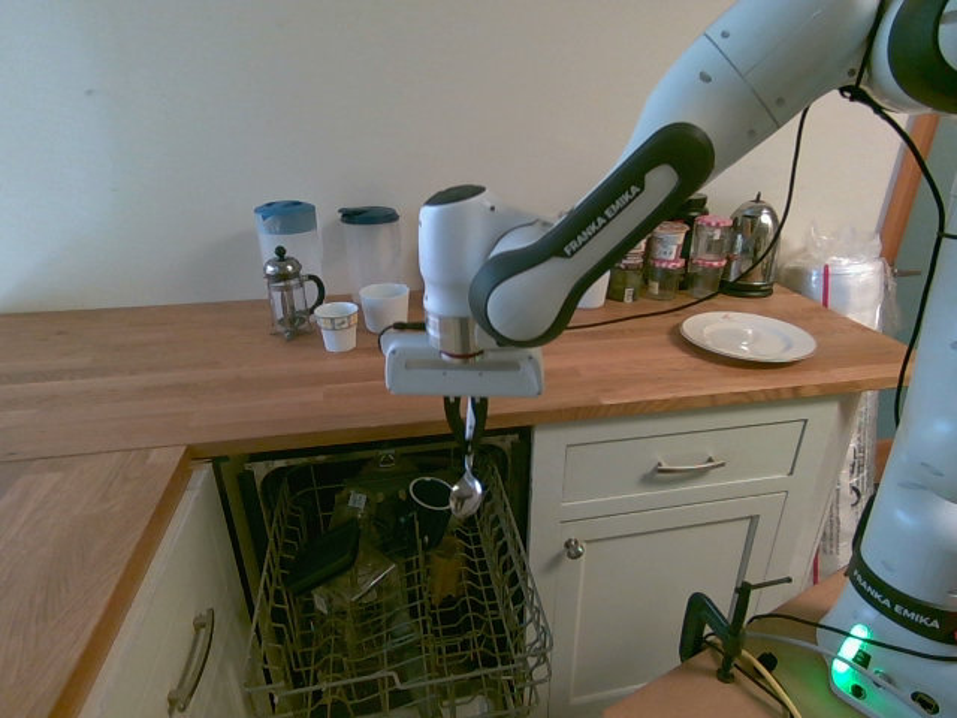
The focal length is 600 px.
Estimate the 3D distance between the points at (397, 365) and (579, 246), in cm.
30.8
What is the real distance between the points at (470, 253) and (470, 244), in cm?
1.0
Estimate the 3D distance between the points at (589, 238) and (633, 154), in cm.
7.8
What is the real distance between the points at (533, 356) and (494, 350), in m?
0.047
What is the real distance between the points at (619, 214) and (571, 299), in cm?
8.8
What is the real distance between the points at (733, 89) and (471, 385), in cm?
42.3
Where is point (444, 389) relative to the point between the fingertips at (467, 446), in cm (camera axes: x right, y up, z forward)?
-2.7, 8.1, -6.5
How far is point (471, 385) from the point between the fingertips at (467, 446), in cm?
11.5
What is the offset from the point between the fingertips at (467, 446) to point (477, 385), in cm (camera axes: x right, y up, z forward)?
1.4, 8.8, -7.5
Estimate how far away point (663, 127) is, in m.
0.508
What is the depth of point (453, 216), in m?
0.625
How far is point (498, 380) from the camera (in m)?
0.744
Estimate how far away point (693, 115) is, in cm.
50.6
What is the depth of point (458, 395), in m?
0.771
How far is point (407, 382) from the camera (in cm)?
76.1
